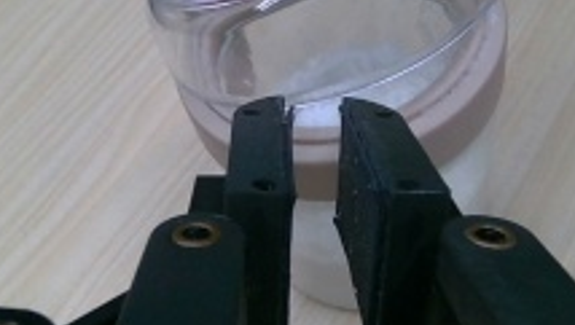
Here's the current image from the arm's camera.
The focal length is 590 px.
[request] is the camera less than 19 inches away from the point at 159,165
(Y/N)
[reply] Y
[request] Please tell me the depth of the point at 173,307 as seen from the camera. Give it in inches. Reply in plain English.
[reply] 2.4 inches.
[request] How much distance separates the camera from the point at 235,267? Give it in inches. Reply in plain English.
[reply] Looks like 2.7 inches.
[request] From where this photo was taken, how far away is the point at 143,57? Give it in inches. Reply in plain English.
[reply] The camera is 11.3 inches from the point at 143,57.
